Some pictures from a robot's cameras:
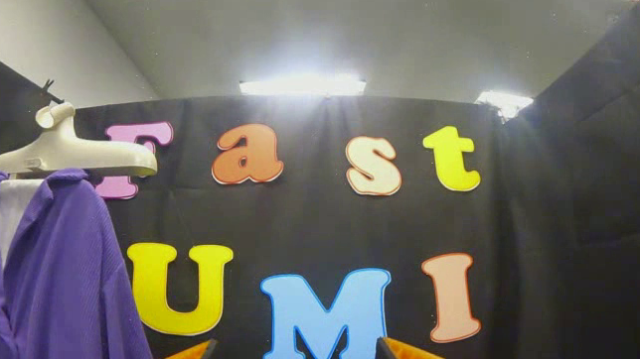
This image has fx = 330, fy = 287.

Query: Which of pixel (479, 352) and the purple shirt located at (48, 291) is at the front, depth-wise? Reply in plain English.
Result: Looking at pixel (479, 352) and the purple shirt located at (48, 291), what sits nearer the lens is the purple shirt located at (48, 291).
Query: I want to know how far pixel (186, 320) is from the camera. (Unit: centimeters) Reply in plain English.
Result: Pixel (186, 320) has a depth from the camera of 73.6 centimetres.
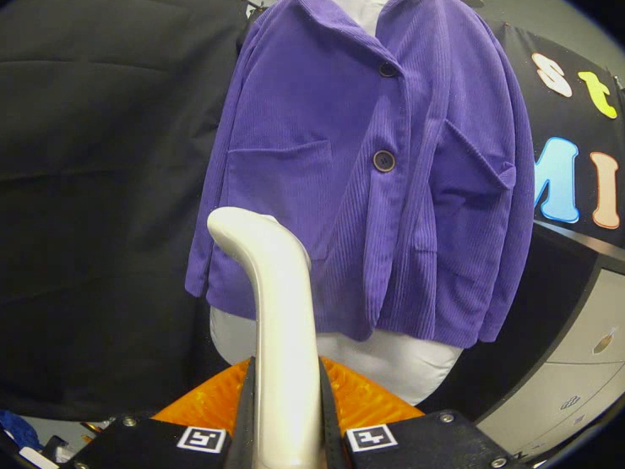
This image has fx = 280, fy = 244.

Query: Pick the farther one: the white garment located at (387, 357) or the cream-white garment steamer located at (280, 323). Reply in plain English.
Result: Looking at the white garment located at (387, 357) and the cream-white garment steamer located at (280, 323), the one further back is the white garment.
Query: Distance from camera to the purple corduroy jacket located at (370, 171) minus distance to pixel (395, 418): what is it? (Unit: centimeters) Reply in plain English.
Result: Behind pixel (395, 418), at a greater camera distance, sits the purple corduroy jacket located at (370, 171), by 15.8 centimetres.
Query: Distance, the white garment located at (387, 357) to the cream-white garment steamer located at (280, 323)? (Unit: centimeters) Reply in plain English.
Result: The distance from the white garment located at (387, 357) to the cream-white garment steamer located at (280, 323) is 19.3 centimetres.
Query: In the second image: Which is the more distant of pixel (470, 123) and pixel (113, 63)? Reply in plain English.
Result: Between pixel (470, 123) and pixel (113, 63), the one lying at greater depth is pixel (113, 63).
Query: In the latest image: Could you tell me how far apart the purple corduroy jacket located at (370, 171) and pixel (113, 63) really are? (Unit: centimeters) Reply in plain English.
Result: The purple corduroy jacket located at (370, 171) and pixel (113, 63) are 76.8 centimetres apart.
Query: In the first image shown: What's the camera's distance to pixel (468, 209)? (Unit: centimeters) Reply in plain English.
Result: The depth at pixel (468, 209) is 92.1 centimetres.
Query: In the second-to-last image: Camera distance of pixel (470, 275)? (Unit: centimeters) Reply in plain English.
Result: The z-distance from the camera to pixel (470, 275) is 81.9 centimetres.
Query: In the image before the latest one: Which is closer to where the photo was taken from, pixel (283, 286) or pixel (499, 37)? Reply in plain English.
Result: Depth-wise, of pixel (283, 286) and pixel (499, 37), the nearer is pixel (283, 286).
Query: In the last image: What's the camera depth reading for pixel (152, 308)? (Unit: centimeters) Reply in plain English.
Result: From where the picture was taken, pixel (152, 308) is about 77.8 centimetres away.
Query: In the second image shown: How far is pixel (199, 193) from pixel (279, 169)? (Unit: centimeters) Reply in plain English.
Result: Taking depth into account, pixel (199, 193) and pixel (279, 169) are 65.3 centimetres apart.
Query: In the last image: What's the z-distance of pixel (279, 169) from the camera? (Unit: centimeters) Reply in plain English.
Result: The camera is separated from pixel (279, 169) by 27.2 centimetres.
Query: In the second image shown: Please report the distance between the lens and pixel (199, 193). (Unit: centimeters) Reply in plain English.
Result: Pixel (199, 193) appears at a camera distance of 83.1 centimetres.
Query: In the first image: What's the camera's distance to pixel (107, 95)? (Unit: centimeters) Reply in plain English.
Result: Pixel (107, 95) has a depth from the camera of 220.5 centimetres.
